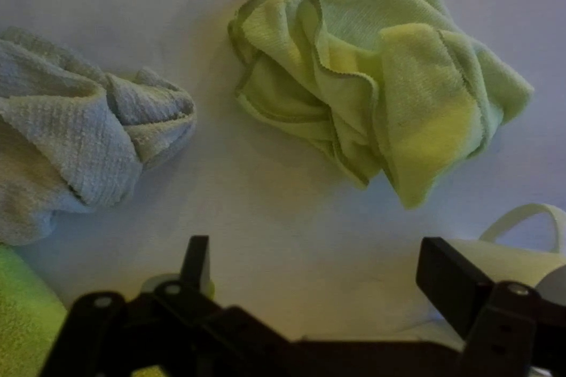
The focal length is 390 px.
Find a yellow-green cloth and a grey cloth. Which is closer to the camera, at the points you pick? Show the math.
Yellow-green cloth: pixel (371, 80), depth ~ 27.2 cm
Grey cloth: pixel (46, 131), depth ~ 24.1 cm
Comparison: 24.1 < 27.2
Closer to the camera: grey cloth
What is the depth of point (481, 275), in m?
0.13
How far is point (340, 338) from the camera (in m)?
0.36
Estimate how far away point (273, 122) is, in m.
0.31
